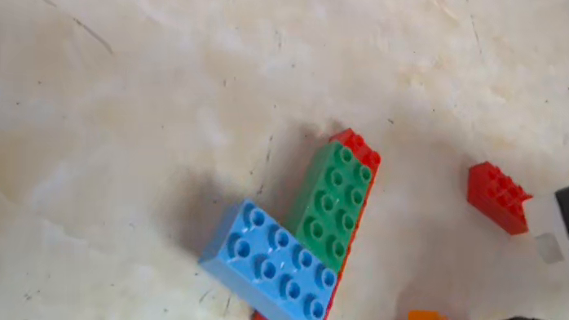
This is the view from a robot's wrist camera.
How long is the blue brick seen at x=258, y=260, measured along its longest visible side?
around 66 mm
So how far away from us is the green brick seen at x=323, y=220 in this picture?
The depth is 288 mm.
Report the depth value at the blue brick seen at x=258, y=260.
About 251 mm.
